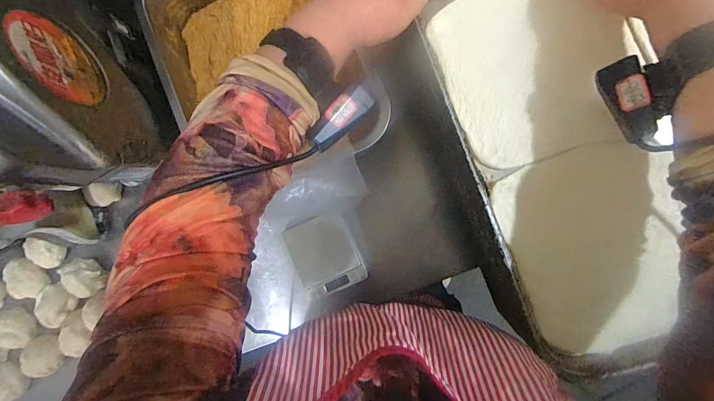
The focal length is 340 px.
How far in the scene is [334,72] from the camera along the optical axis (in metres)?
0.309

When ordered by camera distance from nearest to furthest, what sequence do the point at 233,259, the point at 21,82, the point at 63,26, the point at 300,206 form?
the point at 233,259
the point at 21,82
the point at 63,26
the point at 300,206

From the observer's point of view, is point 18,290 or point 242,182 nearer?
point 242,182

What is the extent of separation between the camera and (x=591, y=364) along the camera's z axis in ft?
1.117

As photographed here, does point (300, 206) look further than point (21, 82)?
Yes

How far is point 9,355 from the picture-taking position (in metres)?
0.621

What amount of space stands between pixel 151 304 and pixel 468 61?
1.202ft

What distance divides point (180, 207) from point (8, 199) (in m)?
0.168

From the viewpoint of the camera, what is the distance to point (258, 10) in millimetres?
524

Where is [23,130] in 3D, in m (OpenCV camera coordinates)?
(-0.281, -0.059, 0.291)

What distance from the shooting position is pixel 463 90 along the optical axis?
37.2 cm

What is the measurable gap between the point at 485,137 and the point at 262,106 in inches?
9.16

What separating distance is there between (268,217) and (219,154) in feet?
1.013

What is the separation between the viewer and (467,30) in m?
0.376

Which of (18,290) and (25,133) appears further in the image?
(18,290)

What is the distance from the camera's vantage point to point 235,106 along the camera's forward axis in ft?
0.882

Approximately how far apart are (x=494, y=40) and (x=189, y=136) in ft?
1.058

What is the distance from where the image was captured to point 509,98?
0.367m

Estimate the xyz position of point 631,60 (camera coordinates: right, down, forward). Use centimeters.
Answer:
(23.2, -11.9, 29.2)

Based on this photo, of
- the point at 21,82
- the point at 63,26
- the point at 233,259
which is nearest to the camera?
the point at 233,259

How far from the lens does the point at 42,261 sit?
59.5 centimetres

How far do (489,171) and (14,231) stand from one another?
0.620m

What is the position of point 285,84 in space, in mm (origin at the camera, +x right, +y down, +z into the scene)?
(-57, -92, 274)
